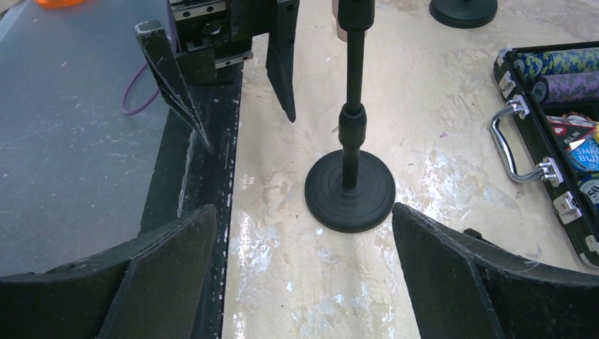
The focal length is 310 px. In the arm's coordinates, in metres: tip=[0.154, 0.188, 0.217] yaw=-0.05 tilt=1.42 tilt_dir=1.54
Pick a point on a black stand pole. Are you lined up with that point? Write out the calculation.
Black stand pole: at (350, 183)
Spot straight below the gripper: (321, 311)
Error right in the image ~ 0.039 m
Error up in the image ~ 0.128 m
Image right, in the arm's axes = (cos(yaw), sin(yaw)) = (cos(-0.05), sin(-0.05)) = (0.999, -0.050)
Image up, in the arm's axes = (-sin(yaw), cos(yaw)) = (0.050, 0.999)
Move = error right * image right + error up * image up = 0.039 * (0.999, -0.050) + 0.128 * (0.050, 0.999) = (0.045, 0.126) m
Goal = tip + move = (0.154, 0.188) + (0.045, 0.126) = (0.199, 0.314) m
Length of the move = sqrt(0.045**2 + 0.126**2) = 0.134 m
Lined up (within 0.02 m)? 0.134 >= 0.02, so no
